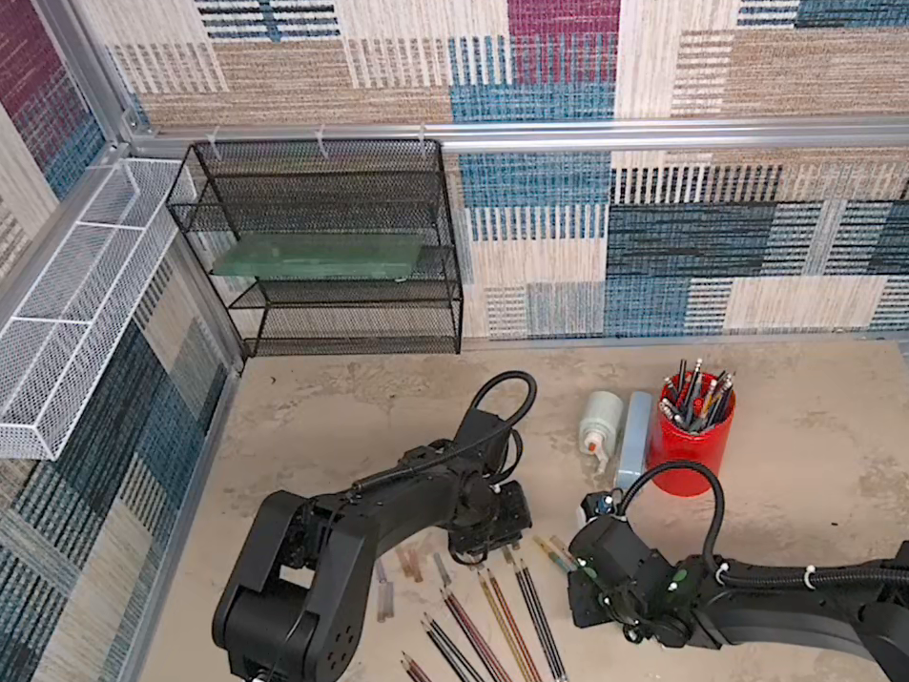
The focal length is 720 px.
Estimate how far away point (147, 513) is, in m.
1.004
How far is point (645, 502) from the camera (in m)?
1.035
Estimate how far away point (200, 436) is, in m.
1.163
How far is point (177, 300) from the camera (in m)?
1.106
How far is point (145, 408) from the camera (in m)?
1.006
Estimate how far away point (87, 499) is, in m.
0.878
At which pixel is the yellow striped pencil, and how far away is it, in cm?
(485, 583), 95.6 cm
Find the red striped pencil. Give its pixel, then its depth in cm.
(426, 679), 87.2 cm
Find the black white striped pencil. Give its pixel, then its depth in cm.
(437, 643), 90.1 cm
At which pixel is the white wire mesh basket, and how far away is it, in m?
(29, 400), 0.713 m
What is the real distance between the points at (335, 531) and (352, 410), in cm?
62.1
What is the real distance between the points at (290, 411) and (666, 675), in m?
0.700
